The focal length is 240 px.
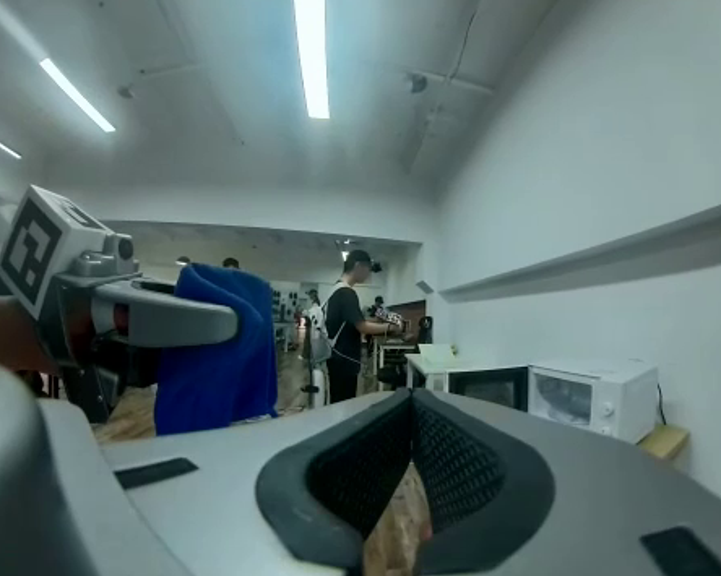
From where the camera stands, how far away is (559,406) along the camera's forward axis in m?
0.780

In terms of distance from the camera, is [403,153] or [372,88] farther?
[403,153]

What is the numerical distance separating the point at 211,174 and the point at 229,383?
379.2 centimetres

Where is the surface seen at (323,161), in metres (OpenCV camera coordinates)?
(-0.544, -1.698, 3.106)

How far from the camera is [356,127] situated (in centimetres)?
243.5

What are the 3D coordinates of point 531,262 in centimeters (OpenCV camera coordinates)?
(98.6, -14.0, 119.3)

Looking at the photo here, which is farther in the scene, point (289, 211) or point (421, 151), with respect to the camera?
point (289, 211)

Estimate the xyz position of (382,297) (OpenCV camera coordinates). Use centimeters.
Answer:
(43.9, 20.3, 499.1)

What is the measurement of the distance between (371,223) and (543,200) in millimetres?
2194

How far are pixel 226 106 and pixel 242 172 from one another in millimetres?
951

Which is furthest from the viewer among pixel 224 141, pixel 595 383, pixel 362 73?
pixel 224 141

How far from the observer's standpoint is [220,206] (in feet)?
9.739

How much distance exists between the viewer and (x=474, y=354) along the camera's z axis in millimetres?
2158

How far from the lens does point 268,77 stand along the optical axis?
1.796m

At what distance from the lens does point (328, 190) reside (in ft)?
10.089

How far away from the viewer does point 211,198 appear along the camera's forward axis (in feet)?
9.754

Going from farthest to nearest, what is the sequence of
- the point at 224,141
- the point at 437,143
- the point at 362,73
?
the point at 224,141
the point at 437,143
the point at 362,73

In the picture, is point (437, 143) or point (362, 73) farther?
point (437, 143)

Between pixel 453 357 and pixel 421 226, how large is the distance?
1780 mm

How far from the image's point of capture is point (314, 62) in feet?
4.540

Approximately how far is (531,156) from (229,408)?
1759 millimetres

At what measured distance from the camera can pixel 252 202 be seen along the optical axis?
3.005 metres

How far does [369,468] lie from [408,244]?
3.233 m
